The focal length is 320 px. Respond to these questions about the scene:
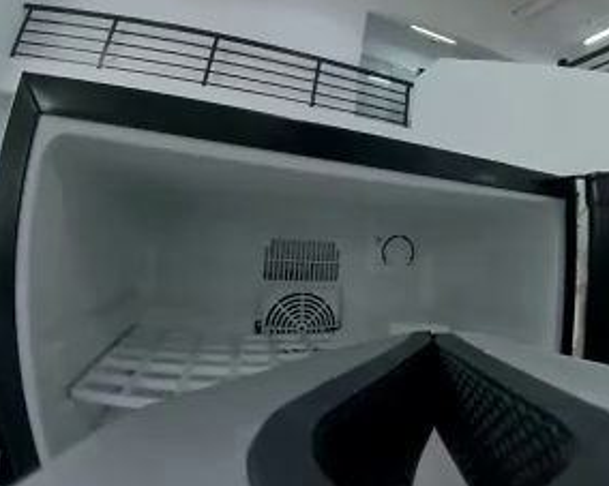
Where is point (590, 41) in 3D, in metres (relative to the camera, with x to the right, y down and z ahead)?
(4.678, -3.467, 3.333)

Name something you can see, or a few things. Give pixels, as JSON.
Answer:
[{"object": "wire shelf", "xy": [172, 362]}]

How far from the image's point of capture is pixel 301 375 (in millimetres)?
90

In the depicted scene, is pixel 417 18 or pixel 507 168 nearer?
pixel 507 168

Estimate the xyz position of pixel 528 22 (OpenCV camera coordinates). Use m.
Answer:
(3.790, -4.052, 3.997)

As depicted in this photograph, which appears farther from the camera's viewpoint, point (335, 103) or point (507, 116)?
point (335, 103)

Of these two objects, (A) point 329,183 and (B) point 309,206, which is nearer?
(A) point 329,183

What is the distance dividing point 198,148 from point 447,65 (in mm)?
4065

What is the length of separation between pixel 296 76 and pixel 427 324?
4191 mm

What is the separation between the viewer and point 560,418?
0.164 feet

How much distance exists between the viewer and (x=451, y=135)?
3.127 meters

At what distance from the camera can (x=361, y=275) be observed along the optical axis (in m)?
0.411

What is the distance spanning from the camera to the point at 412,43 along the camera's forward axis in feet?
13.972

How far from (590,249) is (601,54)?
4.186 metres

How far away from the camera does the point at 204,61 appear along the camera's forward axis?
12.439 ft

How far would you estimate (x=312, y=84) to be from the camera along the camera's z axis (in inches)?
157.63

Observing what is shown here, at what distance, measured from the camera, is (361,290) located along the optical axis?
1.350ft

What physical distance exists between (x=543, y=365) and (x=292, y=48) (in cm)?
458.0
